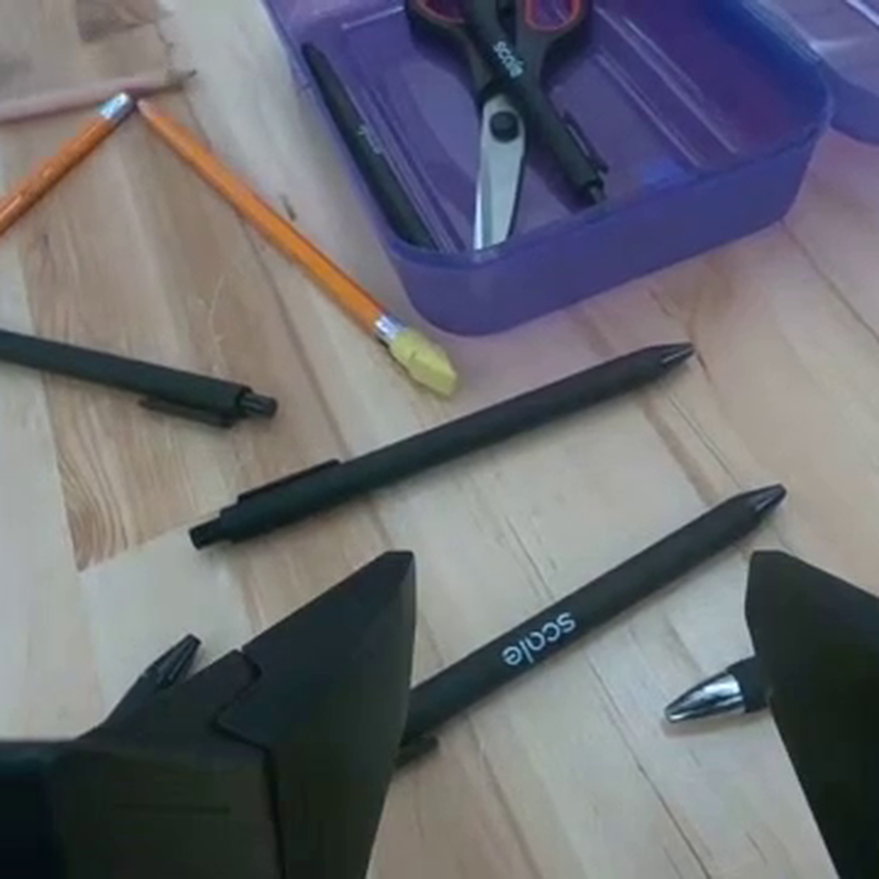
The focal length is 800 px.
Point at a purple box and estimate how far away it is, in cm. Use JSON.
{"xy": [709, 84], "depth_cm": 28.1}
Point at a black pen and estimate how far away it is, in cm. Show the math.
Pixel: (323, 487)
Opposite edges: (190, 538), (689, 344)
Size in pixels = √((689 − 190)² + (538 − 344)²) = 535 px
Real size ≈ 14.5 cm
Depth = focal length × real size / size in pixels = 800 × 14.5 / 535 = 21.7 cm
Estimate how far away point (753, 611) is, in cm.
10.6
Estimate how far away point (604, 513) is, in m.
0.21
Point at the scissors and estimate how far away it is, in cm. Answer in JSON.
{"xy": [545, 47], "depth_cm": 29.8}
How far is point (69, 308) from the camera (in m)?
0.26
